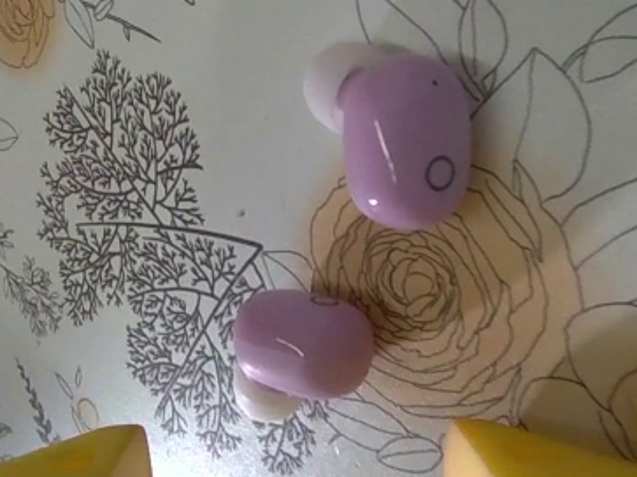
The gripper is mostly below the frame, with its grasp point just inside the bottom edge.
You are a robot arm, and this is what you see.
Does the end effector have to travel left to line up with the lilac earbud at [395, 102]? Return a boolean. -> False
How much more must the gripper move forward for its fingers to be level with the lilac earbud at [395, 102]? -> 0.3 inches
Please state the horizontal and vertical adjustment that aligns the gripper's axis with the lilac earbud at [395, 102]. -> Right by 0.4 inches and up by 1.9 inches
